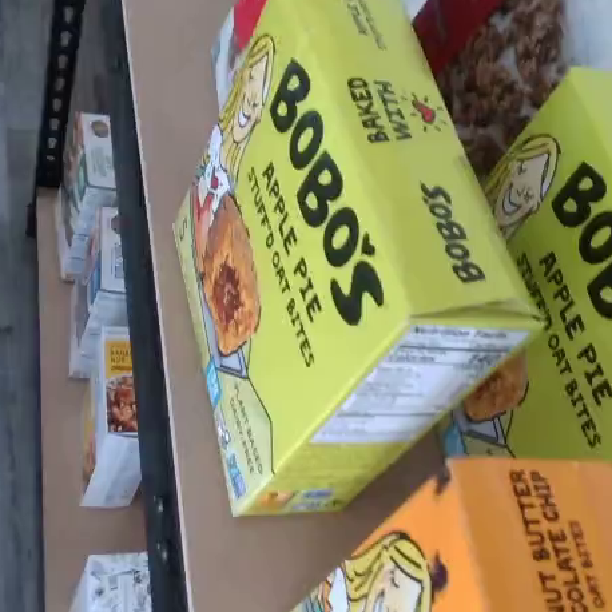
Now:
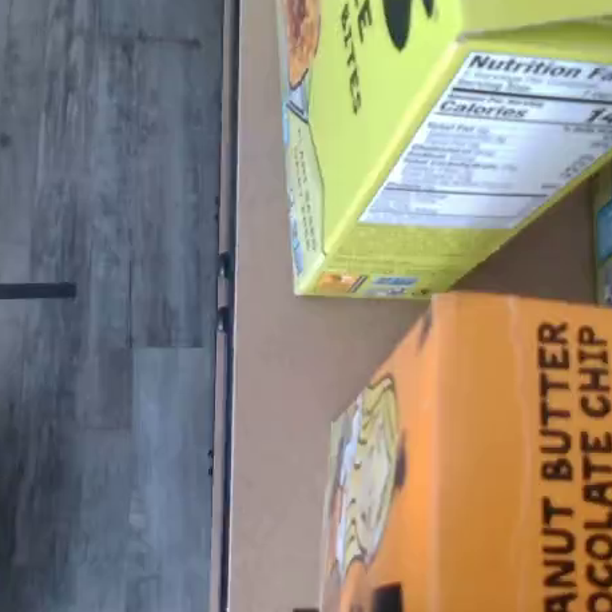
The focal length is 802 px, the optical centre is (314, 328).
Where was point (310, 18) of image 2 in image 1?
[247, 307]
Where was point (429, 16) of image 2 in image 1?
[379, 306]
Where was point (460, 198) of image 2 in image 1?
[383, 419]
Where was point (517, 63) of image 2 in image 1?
[437, 330]
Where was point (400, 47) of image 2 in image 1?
[353, 324]
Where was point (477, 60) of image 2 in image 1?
[416, 329]
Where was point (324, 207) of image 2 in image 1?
[273, 438]
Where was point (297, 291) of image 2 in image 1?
[234, 514]
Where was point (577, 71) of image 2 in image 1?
[467, 333]
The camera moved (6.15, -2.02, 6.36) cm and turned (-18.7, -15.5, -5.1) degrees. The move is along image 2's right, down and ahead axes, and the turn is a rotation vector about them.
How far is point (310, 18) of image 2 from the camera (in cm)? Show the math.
Same point in image 1: (247, 307)
Lens distortion: small
With the camera's turn undone = (247, 307) rotated by (18.7, 15.5, 5.1) degrees = (485, 33)
Parallax in x = 485 - 310 = 175 px
Pixels from centre = 485 - 314 = 171 px
Depth = (focal length * move right - pixels from centre * move ahead) / parallax = (802 * 6.15 - 171 * 6.36) / 175 = (4932.3 - 1087.56) / 175 = 3844.74 / 175 = 22.0 cm
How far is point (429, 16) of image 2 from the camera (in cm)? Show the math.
Same point in image 1: (379, 306)
Lens distortion: small
With the camera's turn undone = (379, 306) rotated by (18.7, 15.5, 5.1) degrees = (637, 37)
Parallax in x = 637 - 429 = 208 px
Pixels from centre = 637 - 314 = 323 px
Depth = (focal length * move right - pixels from centre * move ahead) / parallax = (802 * 6.15 - 323 * 6.36) / 208 = (4932.3 - 2054.28) / 208 = 2878.02 / 208 = 13.8 cm
